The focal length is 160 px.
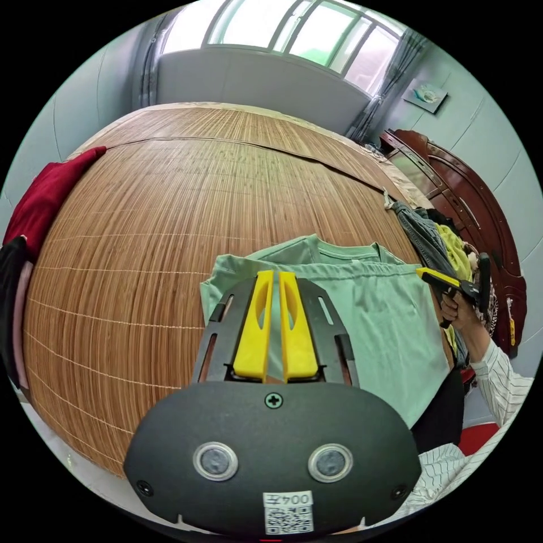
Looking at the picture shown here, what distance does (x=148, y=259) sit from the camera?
0.200m

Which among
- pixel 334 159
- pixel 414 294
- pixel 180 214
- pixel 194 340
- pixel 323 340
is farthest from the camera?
pixel 334 159

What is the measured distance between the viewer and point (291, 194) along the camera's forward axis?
1.192ft

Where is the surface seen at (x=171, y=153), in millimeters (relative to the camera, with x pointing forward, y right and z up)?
(323, -302, 365)

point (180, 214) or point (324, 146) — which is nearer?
point (180, 214)

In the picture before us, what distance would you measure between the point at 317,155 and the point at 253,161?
36.3 cm

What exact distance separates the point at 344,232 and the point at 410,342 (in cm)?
31.4

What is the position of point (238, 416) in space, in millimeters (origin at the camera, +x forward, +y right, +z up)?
(41, -12, -46)

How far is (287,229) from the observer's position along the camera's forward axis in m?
0.305

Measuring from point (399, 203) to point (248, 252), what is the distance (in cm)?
75.8

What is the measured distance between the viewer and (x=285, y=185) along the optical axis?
0.376m

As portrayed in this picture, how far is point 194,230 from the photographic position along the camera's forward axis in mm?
243

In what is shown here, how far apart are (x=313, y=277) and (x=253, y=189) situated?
240 millimetres

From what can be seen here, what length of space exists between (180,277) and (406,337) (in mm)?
463

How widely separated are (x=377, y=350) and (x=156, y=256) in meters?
0.406

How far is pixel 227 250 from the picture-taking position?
0.806ft

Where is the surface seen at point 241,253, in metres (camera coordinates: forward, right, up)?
(0.251, -0.051, 0.038)

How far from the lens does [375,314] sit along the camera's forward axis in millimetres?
273

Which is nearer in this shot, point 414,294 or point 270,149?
point 414,294

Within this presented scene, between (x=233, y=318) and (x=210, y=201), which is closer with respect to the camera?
(x=233, y=318)

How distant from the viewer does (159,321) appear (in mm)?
172

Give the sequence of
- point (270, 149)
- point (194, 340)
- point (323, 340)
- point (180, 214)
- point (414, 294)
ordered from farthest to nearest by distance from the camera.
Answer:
point (270, 149) → point (414, 294) → point (180, 214) → point (194, 340) → point (323, 340)

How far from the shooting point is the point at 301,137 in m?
0.665
